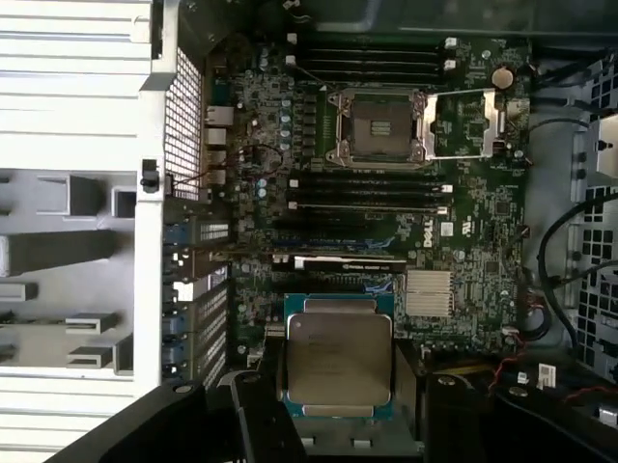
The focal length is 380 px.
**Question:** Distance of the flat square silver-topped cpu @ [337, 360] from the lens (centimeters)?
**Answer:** 15.7 centimeters.

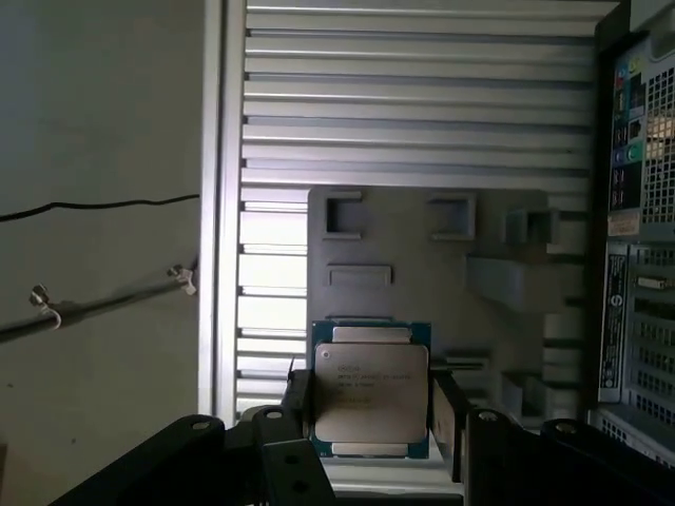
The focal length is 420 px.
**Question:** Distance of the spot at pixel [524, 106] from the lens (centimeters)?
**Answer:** 37.7 centimeters.

